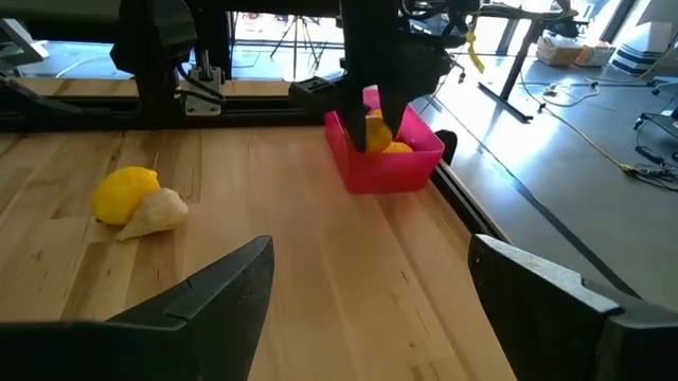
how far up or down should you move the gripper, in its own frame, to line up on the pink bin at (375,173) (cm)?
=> down by 7.1 cm
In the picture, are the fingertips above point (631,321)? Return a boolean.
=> true
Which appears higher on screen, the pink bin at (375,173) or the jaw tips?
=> the pink bin at (375,173)
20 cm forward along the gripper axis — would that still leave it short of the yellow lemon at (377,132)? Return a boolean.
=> true
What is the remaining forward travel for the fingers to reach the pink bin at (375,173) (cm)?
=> 30.5 cm
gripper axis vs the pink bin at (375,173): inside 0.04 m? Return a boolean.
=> false
